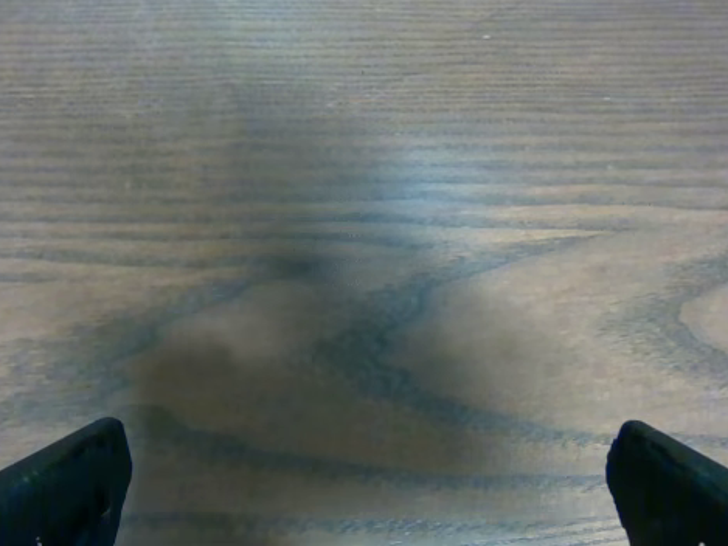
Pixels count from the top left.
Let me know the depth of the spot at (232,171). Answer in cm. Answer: 19.1
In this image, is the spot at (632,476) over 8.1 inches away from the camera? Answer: No
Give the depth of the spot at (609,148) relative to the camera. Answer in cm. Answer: 20.6
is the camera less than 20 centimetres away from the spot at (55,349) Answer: Yes
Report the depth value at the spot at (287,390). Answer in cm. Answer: 16.7
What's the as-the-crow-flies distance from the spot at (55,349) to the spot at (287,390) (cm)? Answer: 7.8
